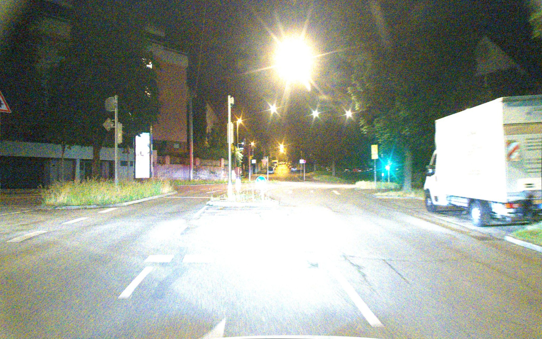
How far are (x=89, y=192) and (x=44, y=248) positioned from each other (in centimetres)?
853

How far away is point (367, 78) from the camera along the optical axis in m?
22.3

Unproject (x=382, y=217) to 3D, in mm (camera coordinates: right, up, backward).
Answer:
(3388, -1518, -14353)

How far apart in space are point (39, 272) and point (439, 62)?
1963 cm

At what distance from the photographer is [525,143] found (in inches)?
405

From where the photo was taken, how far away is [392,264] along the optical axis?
24.3ft

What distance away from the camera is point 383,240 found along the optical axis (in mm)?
9759

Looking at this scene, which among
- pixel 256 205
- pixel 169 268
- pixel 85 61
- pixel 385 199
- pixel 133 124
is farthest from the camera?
pixel 133 124

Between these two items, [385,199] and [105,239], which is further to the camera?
[385,199]

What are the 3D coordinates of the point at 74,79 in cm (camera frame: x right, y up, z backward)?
(-1311, 543, -2980)

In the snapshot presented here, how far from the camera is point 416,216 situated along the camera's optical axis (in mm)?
14401

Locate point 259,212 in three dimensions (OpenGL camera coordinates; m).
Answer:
(-0.55, -1.48, -15.73)

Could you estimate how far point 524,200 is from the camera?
10397 millimetres

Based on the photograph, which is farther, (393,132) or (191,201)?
(393,132)

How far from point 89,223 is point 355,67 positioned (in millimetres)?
17928

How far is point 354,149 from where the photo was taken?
73.3 metres

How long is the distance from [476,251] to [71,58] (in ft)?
89.2

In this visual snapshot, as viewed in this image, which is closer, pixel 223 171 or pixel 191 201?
pixel 191 201

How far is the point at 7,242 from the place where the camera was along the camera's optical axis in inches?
365

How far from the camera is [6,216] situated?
45.9ft

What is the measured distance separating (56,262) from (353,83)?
19.2 meters

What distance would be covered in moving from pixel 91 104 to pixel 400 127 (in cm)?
1779

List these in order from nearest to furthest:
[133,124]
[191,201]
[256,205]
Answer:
[256,205] < [191,201] < [133,124]
